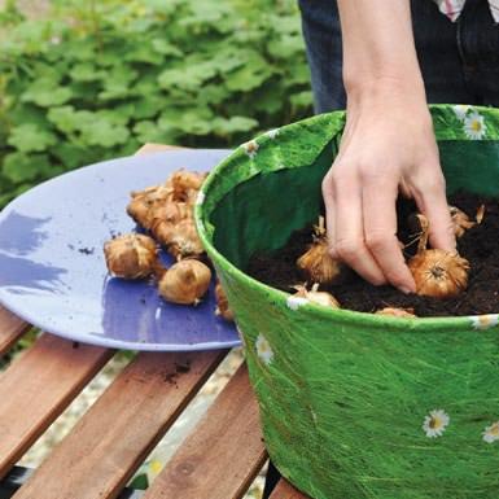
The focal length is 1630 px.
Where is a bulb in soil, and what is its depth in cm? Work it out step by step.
Location: (437, 268)
Edges: (417, 215), (454, 296)
Span in pixels = sqrt((454 - 417)^2 + (296 - 215)^2) = 89 px
Actual span: about 7.0 cm
Depth = focal length * actual span / span in pixels = 1630 * 7.0 / 89 = 128.2 cm
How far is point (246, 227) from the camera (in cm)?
136.6
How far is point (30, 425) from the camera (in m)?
1.38
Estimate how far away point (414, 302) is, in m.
1.27
